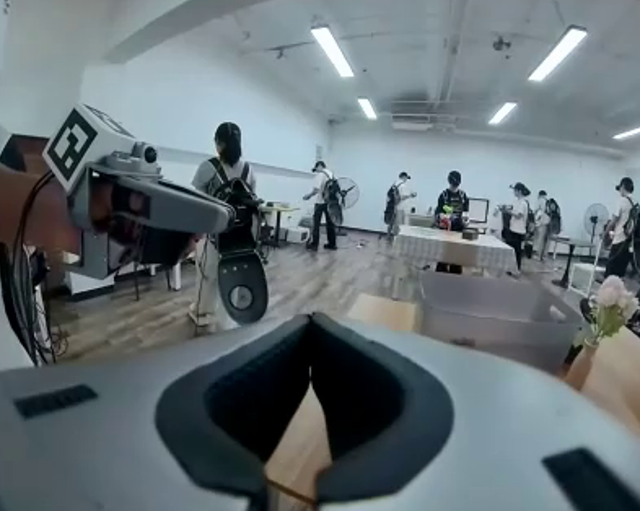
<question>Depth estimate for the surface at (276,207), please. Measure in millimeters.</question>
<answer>4129 mm</answer>
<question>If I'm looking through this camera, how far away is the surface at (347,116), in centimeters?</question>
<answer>529.9 cm</answer>
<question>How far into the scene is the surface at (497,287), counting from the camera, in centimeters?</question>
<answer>63.8 cm</answer>
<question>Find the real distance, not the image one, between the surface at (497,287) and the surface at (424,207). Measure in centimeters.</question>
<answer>537.1 cm</answer>
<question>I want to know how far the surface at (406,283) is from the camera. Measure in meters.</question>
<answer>3.294 m</answer>
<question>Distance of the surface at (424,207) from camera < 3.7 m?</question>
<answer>no</answer>
